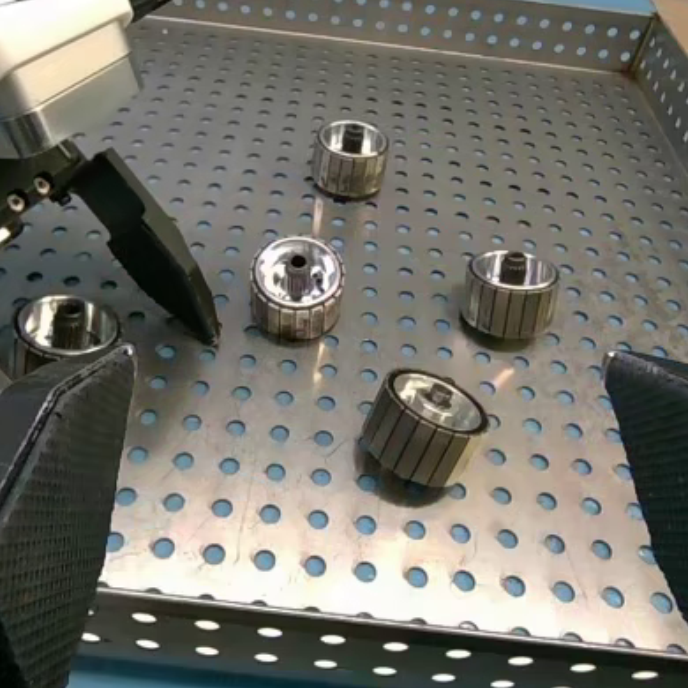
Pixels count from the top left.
For the metal roller at (424, 426), the width is 3.3 cm.
Looking through the camera, the metal roller at (424, 426) is about 20.8 cm away.
